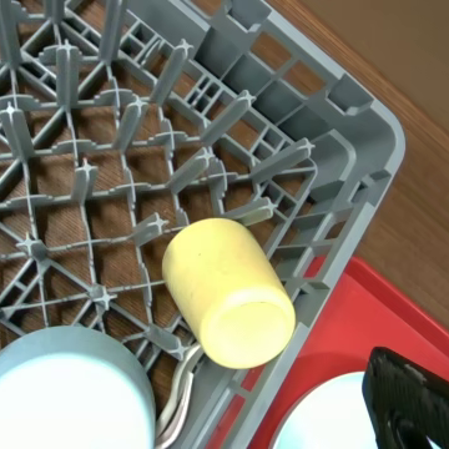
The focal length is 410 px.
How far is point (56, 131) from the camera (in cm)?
32.1
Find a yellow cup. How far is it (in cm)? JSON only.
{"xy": [228, 293], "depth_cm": 22.3}
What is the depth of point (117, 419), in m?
0.217
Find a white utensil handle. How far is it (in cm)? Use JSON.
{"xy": [177, 384], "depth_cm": 27.8}
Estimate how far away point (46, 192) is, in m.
0.315
